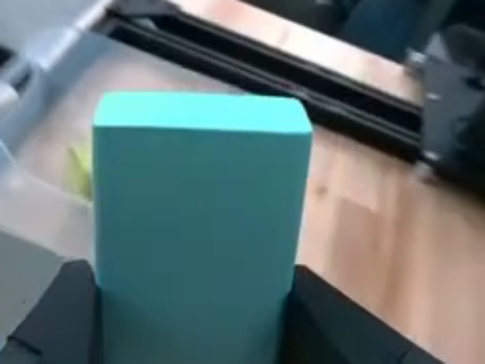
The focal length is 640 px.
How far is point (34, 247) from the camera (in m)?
0.312
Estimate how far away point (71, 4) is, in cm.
245.3
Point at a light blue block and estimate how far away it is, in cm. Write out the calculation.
Position in the image: (200, 153)
Edges: (96, 268), (292, 276)
Size in pixels = sqrt((292 - 96)**2 + (276 - 268)**2) = 196 px
Physical size ~ 2.9 cm
Distance from the camera = focal length * physical size / size in pixels = 640 * 2.9 / 196 = 9.5 cm
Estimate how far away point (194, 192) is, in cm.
8.9
